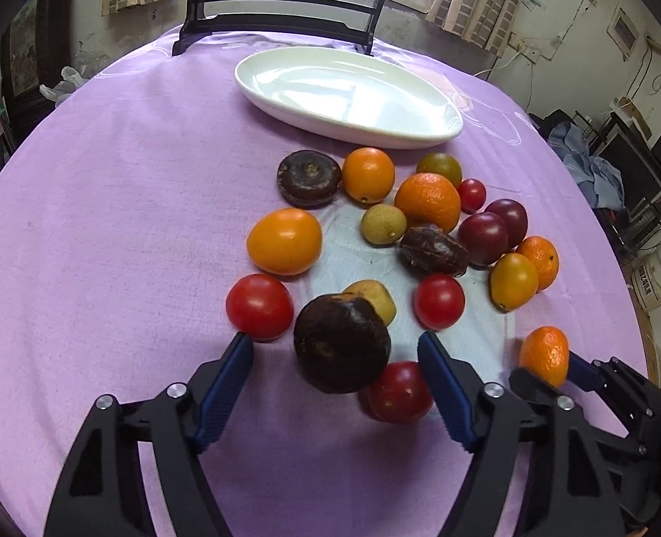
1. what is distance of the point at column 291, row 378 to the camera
It's 12 centimetres away.
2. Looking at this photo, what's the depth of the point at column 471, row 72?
Approximately 84 centimetres.
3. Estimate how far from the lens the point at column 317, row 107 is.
Around 24 centimetres.
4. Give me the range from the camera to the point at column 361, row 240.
The depth is 17 centimetres.
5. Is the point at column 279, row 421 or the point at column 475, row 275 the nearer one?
The point at column 279, row 421 is in front.
